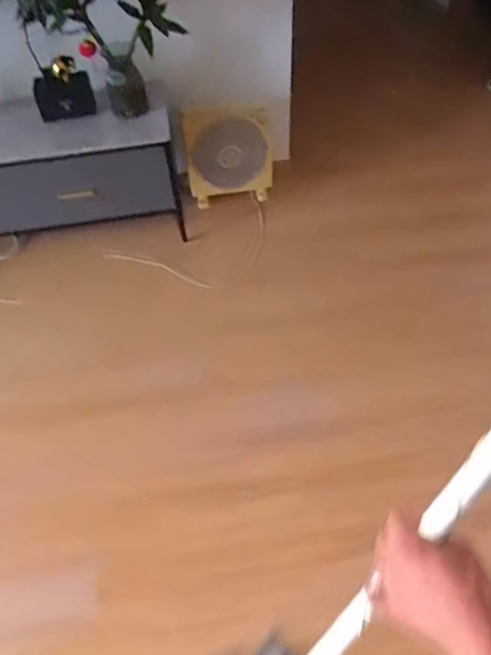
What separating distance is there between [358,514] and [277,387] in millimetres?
478

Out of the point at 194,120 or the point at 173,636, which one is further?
the point at 194,120

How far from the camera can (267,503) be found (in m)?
1.32

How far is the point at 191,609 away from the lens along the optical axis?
1.20 m

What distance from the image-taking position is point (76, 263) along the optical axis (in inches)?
67.73

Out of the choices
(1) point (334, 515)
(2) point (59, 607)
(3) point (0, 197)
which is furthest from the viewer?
(3) point (0, 197)

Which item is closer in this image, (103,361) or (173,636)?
(173,636)

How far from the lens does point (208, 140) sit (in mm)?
1750

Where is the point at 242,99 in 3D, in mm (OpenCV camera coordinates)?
(-10, -699, 1607)

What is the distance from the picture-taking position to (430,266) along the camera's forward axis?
168.5cm

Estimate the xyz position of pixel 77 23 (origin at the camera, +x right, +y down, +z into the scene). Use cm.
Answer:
(-43.0, -77.6, 133.8)

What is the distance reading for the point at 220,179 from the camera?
188.1cm

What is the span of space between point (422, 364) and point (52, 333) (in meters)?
1.15

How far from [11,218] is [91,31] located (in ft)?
1.99

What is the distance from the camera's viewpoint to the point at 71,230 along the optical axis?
1702 millimetres

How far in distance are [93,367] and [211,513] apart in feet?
2.01

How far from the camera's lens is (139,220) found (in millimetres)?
1672

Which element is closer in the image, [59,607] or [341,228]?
[59,607]

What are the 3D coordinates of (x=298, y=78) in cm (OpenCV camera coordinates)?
(15.2, -71.2, 149.5)

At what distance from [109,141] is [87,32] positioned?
32.5cm

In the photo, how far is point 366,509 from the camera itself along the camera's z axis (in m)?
1.30

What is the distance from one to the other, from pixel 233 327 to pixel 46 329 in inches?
23.23

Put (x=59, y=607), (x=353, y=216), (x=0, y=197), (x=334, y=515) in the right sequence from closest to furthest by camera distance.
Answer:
(x=59, y=607), (x=334, y=515), (x=0, y=197), (x=353, y=216)
